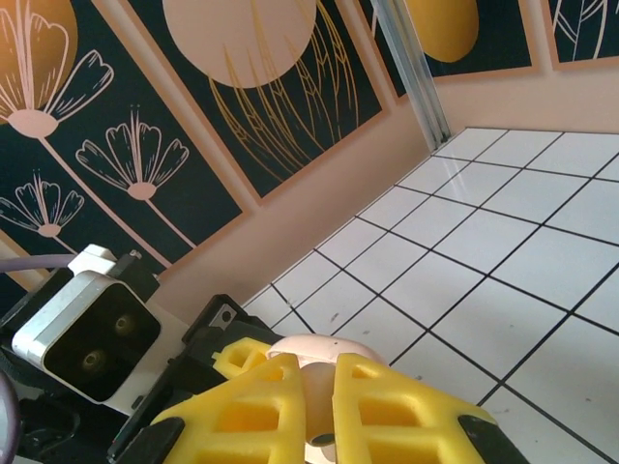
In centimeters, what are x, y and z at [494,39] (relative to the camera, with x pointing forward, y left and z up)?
(59.7, -29.3, 31.1)

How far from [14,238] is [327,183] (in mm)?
531

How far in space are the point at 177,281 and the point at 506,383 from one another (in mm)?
545

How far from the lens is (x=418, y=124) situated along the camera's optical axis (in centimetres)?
82.0

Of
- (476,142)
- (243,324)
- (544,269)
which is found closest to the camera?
(243,324)

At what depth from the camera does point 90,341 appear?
0.503ft

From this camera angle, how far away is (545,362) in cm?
34.6

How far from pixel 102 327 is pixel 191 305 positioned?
0.577 meters

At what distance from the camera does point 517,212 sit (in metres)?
0.513

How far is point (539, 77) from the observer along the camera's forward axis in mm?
577

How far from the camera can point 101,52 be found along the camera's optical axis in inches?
21.86

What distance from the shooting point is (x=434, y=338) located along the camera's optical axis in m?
0.426

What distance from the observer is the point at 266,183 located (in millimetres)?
715

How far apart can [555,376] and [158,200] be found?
595 mm

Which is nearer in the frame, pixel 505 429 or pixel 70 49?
pixel 505 429

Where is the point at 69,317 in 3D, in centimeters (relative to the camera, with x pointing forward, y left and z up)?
(14.6, 9.2, -3.1)

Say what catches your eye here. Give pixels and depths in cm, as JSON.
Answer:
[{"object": "lid", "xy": [329, 344], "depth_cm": 13.3}, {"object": "earbud", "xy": [319, 398], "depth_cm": 8.4}]
